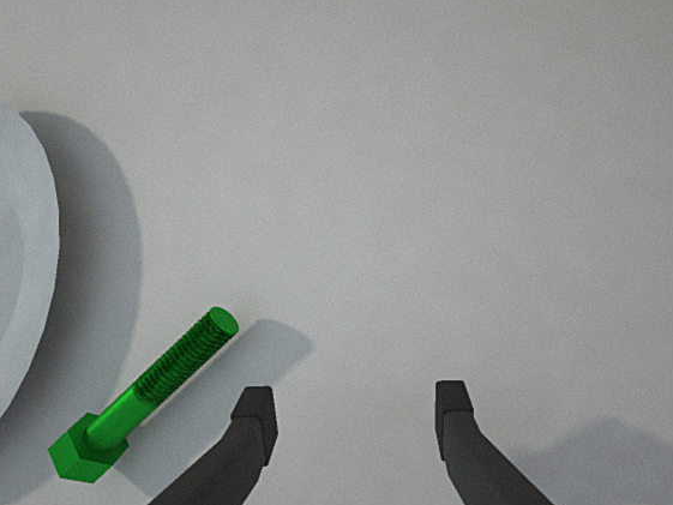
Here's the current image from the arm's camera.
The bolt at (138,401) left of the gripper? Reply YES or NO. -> YES
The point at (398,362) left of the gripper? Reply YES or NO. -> NO
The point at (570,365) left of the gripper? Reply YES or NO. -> NO
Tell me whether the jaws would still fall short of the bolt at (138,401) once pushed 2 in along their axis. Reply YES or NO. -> NO
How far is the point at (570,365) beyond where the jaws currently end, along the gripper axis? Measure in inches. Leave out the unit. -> 0.5
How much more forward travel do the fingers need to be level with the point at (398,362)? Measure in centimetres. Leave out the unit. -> 2.9
